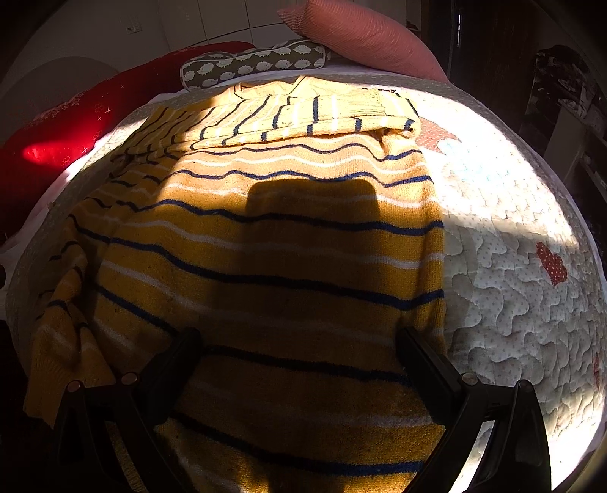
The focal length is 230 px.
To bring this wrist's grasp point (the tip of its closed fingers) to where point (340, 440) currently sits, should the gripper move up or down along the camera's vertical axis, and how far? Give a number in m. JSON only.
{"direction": "down", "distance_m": 0.033}

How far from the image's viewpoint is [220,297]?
11.5 centimetres

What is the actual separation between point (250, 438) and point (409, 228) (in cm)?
13.7

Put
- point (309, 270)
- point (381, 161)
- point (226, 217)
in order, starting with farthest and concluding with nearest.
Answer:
1. point (381, 161)
2. point (226, 217)
3. point (309, 270)

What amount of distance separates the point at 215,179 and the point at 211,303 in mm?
105

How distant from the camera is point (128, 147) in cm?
23.4

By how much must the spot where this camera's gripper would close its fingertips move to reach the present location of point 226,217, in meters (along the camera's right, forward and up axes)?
(-0.048, 0.015, 0.065)

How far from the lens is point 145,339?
10.0 centimetres

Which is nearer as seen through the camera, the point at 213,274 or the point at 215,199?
the point at 213,274

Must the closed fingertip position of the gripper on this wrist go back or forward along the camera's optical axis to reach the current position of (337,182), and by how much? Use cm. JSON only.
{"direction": "forward", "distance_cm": 2.2}

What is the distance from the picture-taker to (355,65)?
0.48 m

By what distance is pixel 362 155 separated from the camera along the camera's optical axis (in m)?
0.16

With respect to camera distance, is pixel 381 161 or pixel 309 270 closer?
pixel 309 270

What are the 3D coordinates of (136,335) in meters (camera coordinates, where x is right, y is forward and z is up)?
(-0.089, 0.100, -0.041)

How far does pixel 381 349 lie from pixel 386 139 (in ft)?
0.57

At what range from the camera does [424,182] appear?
5.60 inches

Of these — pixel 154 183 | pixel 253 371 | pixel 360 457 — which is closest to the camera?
pixel 360 457

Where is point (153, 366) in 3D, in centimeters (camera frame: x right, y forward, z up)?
(-5.5, 6.9, -4.0)

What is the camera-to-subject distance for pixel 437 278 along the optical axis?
10.8cm

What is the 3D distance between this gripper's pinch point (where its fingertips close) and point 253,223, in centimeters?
6.7

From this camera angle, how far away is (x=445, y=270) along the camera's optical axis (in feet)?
0.38

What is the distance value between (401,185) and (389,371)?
12.2 centimetres

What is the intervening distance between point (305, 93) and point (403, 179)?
0.768 feet

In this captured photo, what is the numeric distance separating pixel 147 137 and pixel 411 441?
402 millimetres

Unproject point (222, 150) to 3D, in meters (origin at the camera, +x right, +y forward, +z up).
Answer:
(-0.075, 0.199, 0.107)

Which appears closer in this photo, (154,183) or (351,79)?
(154,183)

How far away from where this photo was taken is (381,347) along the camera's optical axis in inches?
3.70
